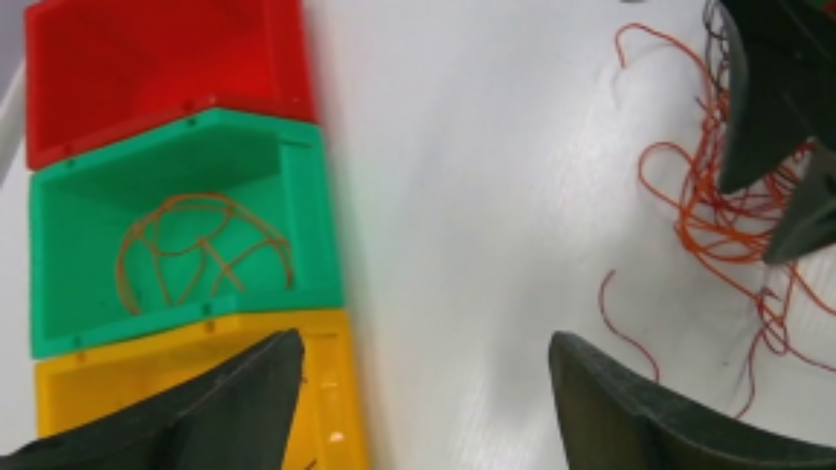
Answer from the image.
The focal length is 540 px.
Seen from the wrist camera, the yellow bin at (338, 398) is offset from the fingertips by 2.2in left.
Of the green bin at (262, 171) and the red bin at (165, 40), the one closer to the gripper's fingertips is the green bin.
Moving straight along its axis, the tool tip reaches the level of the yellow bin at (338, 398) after 2.4in.
